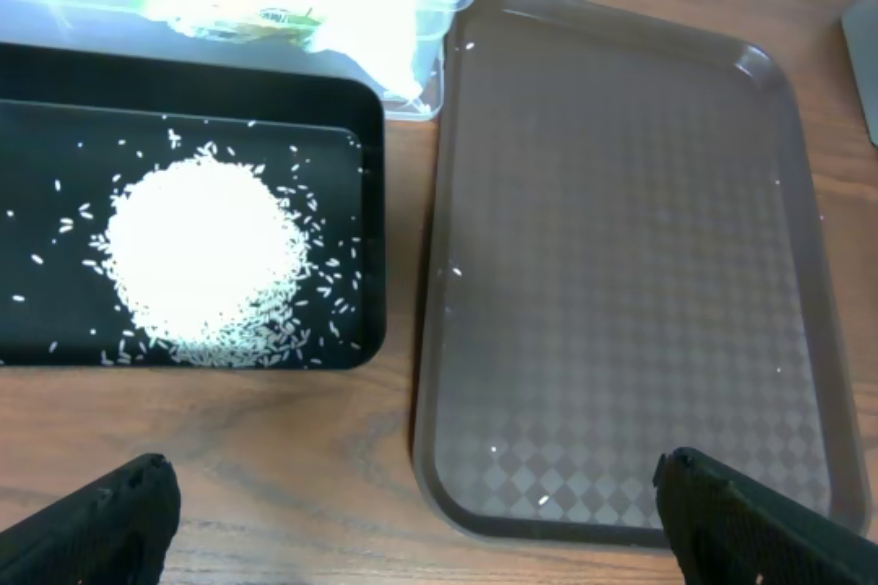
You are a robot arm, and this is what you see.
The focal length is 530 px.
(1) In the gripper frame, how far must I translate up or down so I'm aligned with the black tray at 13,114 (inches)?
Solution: up by 1
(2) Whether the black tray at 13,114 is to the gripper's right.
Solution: Nope.
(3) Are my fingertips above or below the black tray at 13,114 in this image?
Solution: Below.
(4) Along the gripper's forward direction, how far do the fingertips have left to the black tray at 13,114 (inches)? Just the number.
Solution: 11
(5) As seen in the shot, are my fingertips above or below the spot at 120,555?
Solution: Above.
